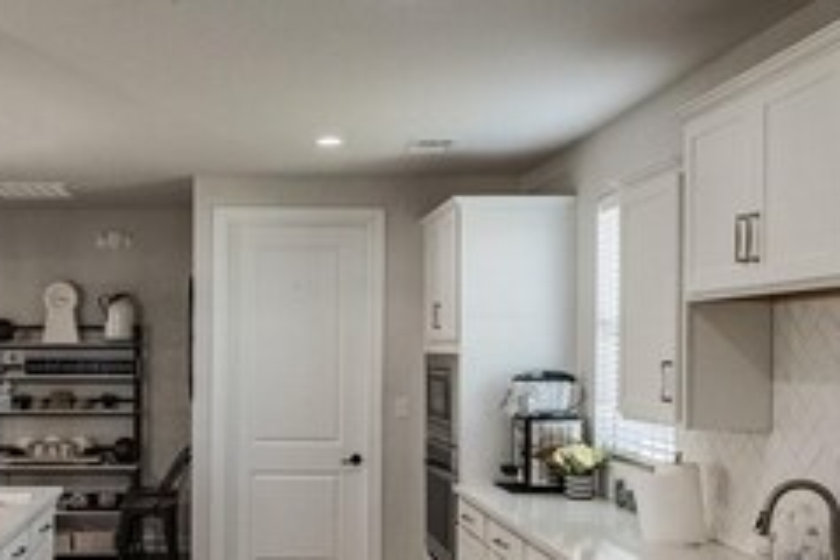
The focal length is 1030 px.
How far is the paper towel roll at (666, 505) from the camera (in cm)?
380.3
